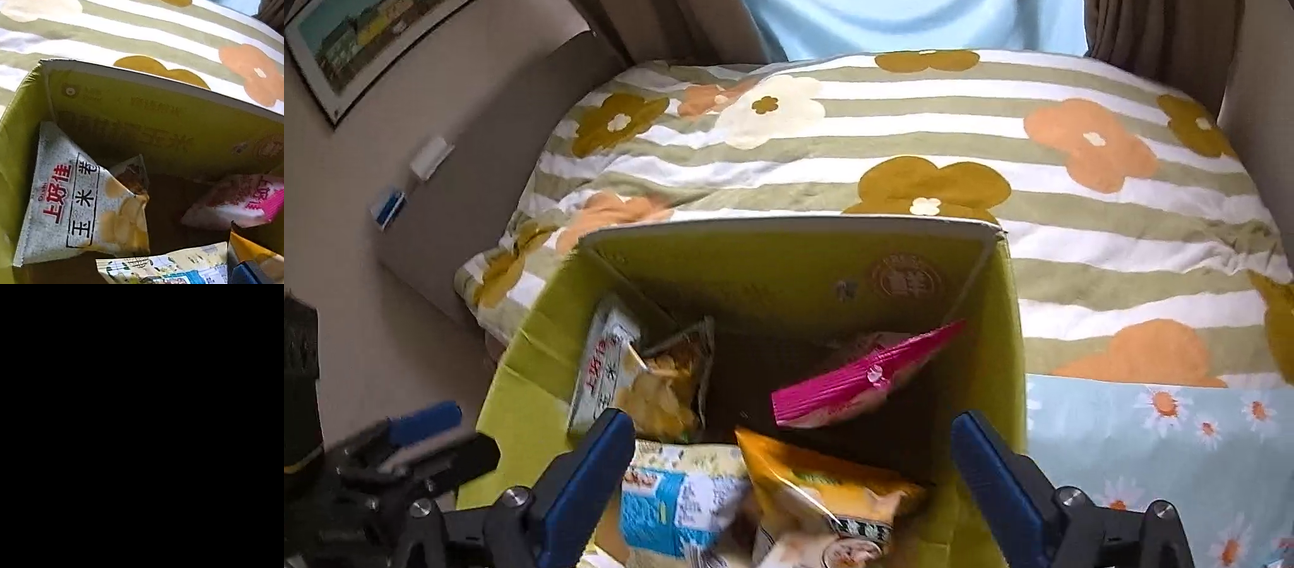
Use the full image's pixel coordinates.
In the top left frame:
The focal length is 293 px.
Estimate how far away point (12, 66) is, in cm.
62.8
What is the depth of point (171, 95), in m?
0.227
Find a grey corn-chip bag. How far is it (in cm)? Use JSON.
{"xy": [75, 206], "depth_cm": 21.5}
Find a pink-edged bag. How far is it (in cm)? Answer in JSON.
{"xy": [246, 201], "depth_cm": 27.2}
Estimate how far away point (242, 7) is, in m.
1.108
